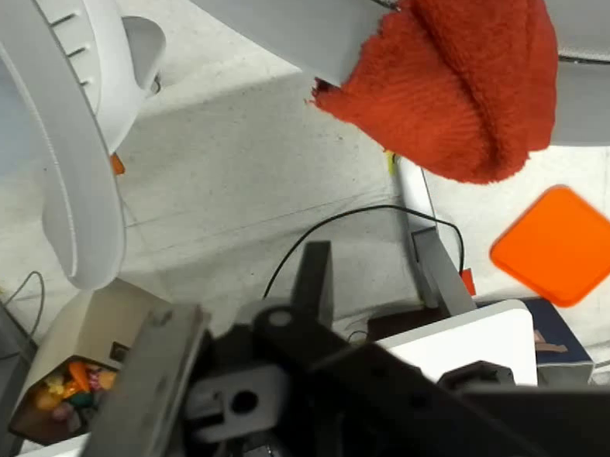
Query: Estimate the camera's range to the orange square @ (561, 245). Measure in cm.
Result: 163.4 centimeters
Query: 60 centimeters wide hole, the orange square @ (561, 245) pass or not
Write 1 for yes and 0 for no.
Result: 1
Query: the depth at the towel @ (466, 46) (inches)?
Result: 10.2 inches
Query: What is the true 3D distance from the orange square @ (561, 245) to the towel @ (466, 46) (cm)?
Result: 146.4 centimeters
